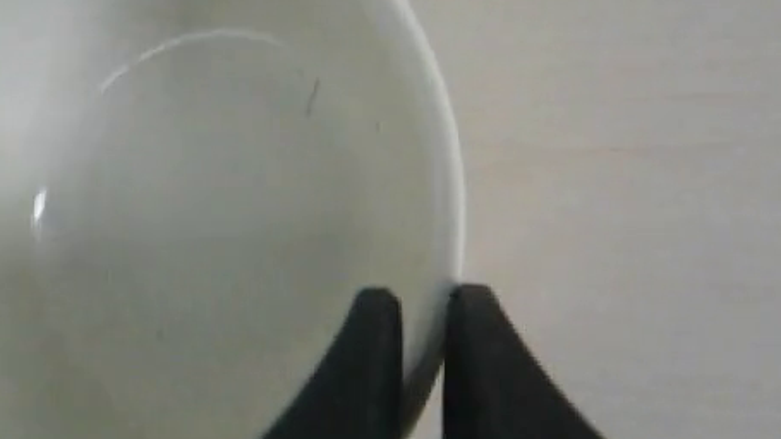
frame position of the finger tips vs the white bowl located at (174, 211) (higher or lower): lower
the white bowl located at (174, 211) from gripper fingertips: 3.1 inches
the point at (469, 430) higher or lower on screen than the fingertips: lower
